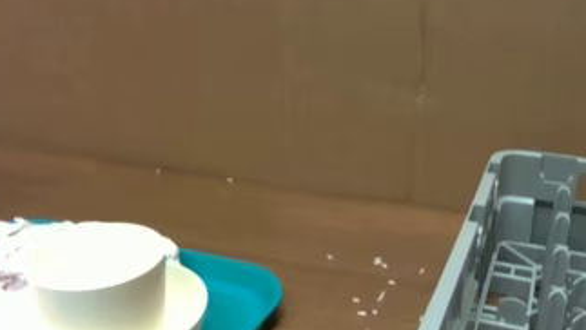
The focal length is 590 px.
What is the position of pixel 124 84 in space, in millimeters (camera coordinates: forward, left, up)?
(740, 194, 92)

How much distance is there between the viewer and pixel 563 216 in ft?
1.52

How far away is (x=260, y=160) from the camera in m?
0.70

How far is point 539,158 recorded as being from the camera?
474 millimetres

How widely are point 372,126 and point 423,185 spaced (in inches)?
3.31

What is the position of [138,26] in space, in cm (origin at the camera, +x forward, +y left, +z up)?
(70.3, 16.7, 15.2)

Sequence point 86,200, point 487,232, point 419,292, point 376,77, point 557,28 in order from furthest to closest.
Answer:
point 86,200 > point 376,77 > point 557,28 > point 419,292 > point 487,232

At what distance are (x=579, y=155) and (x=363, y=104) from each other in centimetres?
22.4

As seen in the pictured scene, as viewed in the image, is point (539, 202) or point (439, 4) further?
point (439, 4)

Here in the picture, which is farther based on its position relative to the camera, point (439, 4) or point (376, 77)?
point (376, 77)

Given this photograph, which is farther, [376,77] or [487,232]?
[376,77]

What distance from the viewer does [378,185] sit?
2.122 feet

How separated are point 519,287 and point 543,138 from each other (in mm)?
189

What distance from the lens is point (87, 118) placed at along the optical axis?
30.74 inches

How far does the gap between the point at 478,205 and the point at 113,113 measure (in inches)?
20.38

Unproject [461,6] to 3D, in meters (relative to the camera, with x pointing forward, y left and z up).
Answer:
(0.551, -0.159, 0.149)

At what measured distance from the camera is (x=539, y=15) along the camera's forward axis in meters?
0.53

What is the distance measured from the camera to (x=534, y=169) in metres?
0.48

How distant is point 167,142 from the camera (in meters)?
0.74

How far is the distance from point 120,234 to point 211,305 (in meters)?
0.11

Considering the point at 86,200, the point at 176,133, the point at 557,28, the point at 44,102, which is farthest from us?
the point at 44,102

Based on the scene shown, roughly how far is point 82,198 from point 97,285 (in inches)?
14.73

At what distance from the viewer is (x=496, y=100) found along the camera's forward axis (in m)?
0.56
